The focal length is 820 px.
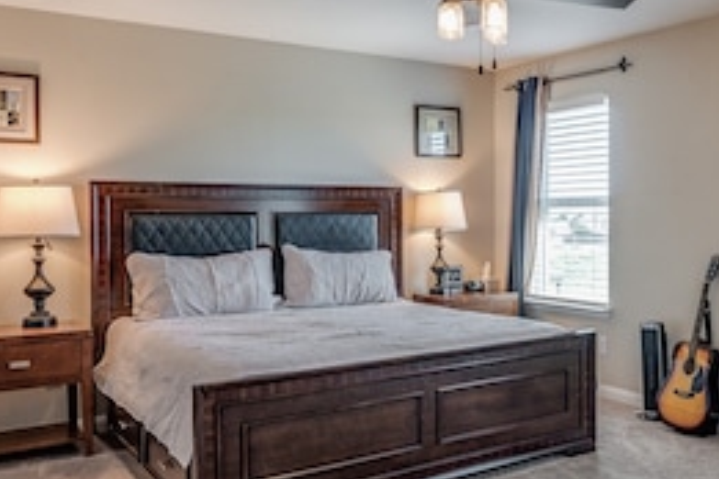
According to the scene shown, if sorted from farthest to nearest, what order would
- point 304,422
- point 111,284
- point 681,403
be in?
point 111,284
point 681,403
point 304,422

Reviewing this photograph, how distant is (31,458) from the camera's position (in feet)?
16.0

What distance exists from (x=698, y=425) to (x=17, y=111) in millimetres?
4182

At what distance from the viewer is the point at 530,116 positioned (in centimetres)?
592

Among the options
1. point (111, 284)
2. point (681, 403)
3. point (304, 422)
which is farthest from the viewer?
point (111, 284)

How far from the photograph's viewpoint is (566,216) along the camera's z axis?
581cm

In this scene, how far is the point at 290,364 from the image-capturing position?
363 cm

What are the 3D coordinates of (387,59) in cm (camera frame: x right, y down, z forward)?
(24, -131, 609)

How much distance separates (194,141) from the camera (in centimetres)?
553

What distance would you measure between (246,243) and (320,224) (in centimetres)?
51

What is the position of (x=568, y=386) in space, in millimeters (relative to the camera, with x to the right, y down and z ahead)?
(1101, 773, 4191)

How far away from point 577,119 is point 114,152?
2.96m

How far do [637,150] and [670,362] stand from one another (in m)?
1.38

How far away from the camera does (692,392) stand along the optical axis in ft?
14.3

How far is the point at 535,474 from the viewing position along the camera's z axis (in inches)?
155

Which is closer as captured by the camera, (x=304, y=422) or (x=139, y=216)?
(x=304, y=422)

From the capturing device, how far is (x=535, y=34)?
5.14 m

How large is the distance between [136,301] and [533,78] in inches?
118

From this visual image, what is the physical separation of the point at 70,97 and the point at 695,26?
3.68 m

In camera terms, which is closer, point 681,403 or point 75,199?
point 681,403

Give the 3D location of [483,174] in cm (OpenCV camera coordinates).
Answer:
(101, -52, 653)

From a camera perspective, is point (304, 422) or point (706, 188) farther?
point (706, 188)

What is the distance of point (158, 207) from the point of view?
17.6 ft
